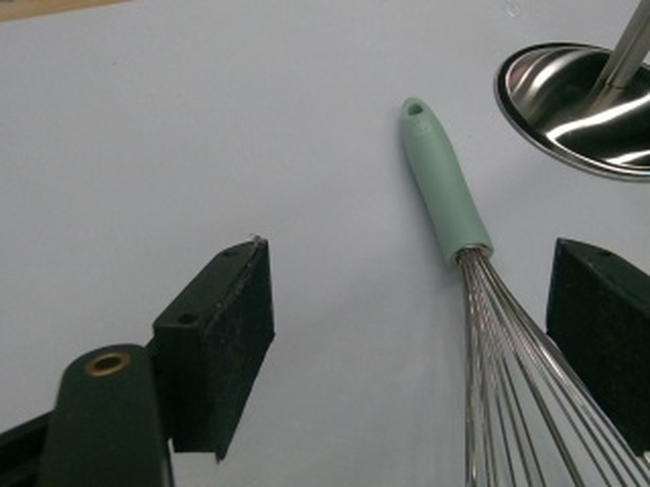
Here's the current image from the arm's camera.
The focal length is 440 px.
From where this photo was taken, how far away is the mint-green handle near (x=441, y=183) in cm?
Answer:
21.3
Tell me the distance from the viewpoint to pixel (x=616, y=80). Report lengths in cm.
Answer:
27.2
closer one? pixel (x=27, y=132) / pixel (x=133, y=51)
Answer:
pixel (x=27, y=132)
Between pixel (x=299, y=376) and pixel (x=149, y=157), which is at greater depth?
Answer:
pixel (x=149, y=157)
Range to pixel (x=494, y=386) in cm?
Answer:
17.1
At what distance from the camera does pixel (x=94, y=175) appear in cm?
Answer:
24.4
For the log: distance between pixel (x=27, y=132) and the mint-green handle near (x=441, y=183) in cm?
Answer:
23.4
